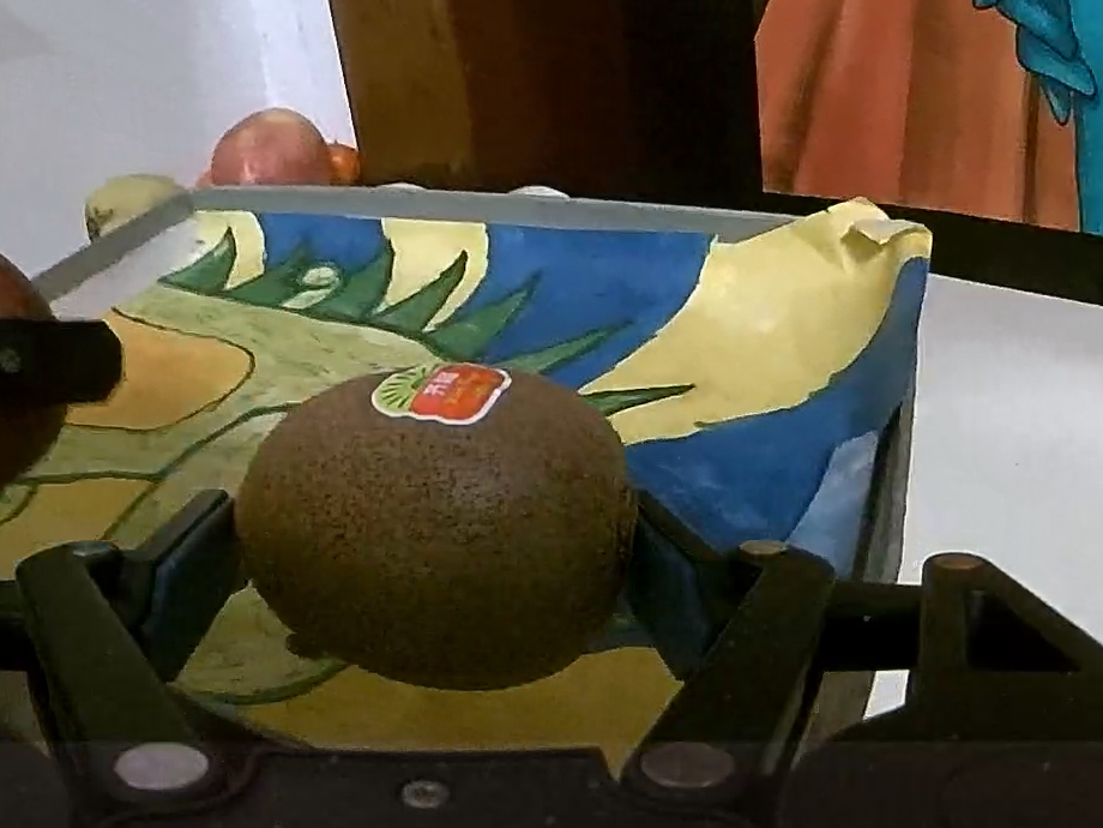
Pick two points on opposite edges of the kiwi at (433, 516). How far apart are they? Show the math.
Real size ≈ 4.5 cm
Edge pixels: (409, 681), (457, 365)
Size in the image = √((457 − 409)² + (681 − 365)²) = 320 px
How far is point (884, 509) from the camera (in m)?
0.186
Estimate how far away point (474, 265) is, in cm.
38.5
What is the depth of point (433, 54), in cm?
47.6
